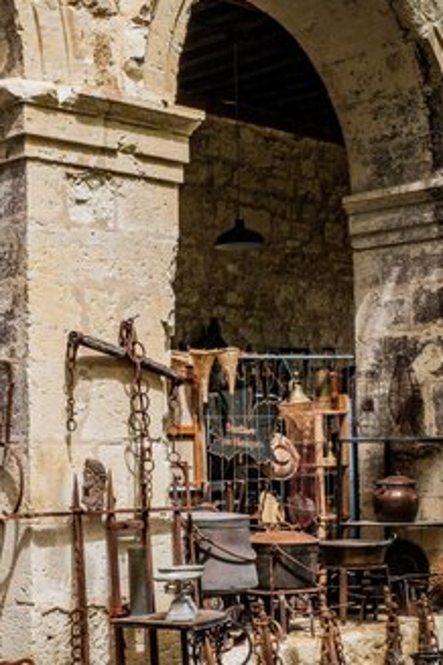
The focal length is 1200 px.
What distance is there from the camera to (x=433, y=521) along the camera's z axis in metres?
6.61

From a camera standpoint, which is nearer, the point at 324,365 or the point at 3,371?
the point at 3,371

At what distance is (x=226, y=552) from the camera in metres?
5.51

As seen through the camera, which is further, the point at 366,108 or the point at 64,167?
the point at 366,108

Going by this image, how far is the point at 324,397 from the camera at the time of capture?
8.47 meters

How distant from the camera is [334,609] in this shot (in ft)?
21.3

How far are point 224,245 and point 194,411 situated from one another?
11.9 feet

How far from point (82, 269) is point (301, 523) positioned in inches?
125

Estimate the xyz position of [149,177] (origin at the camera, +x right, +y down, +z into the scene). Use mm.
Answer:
(-302, -645, 5018)

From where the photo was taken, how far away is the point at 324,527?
7.51 meters

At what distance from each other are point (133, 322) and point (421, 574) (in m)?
2.59

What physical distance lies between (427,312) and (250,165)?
194 inches

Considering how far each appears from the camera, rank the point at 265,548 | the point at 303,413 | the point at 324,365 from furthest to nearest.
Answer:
the point at 324,365, the point at 303,413, the point at 265,548

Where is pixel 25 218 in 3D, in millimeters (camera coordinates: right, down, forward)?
(-753, -437, 4580)

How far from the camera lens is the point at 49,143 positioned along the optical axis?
15.3 feet

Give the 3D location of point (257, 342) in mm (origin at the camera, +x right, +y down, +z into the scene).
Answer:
(333, 97, 11310)

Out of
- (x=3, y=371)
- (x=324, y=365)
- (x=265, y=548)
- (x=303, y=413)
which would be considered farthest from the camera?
(x=324, y=365)

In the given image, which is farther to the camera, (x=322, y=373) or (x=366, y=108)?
(x=322, y=373)

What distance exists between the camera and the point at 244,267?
11.3m

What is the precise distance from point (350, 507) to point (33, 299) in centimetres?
306

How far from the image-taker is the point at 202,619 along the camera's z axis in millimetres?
4471

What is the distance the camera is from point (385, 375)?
698cm

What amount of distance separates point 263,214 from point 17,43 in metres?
6.93
